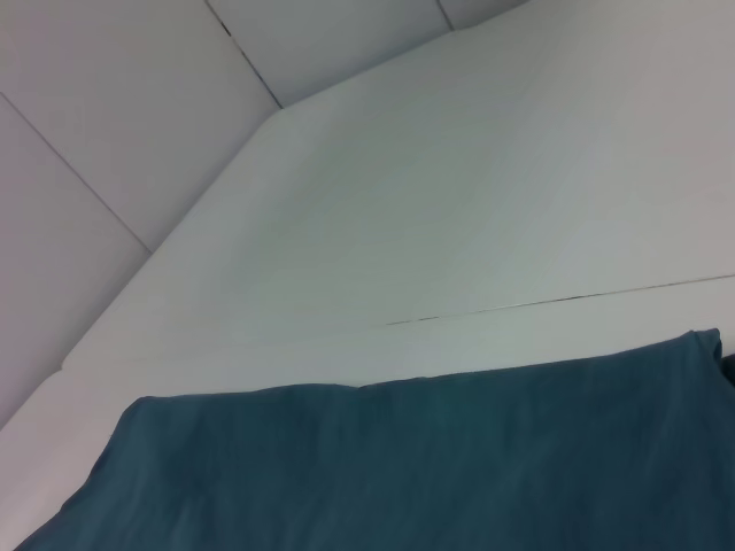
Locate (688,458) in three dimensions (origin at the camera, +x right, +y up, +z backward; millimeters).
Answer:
(138, -79, -308)

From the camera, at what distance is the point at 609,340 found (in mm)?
392

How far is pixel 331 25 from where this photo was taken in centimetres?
108.0

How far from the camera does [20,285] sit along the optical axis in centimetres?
90.5

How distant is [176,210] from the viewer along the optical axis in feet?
3.57

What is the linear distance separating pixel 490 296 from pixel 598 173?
0.430ft

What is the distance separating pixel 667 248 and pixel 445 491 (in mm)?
197

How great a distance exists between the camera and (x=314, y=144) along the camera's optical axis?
3.205ft

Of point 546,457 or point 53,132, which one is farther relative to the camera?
point 53,132

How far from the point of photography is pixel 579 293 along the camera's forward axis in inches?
17.12

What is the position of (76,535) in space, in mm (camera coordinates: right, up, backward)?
(-211, -182, -496)

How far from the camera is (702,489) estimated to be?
0.965 feet

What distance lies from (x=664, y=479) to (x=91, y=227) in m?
0.87

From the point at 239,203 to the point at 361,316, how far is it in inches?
18.21

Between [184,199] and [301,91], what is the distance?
28.0 cm

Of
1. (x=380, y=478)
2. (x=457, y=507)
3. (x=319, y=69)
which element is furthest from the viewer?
(x=319, y=69)

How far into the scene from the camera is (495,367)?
0.43 m

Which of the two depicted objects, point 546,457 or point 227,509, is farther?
point 227,509

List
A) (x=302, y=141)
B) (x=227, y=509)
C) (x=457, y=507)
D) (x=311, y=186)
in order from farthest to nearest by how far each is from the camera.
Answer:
(x=302, y=141) → (x=311, y=186) → (x=227, y=509) → (x=457, y=507)

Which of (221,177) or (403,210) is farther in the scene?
(221,177)

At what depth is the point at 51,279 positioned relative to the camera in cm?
93.5

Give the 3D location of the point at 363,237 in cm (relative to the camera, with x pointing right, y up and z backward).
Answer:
(-1.1, 4.0, -67.0)

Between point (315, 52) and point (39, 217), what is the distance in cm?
49.2
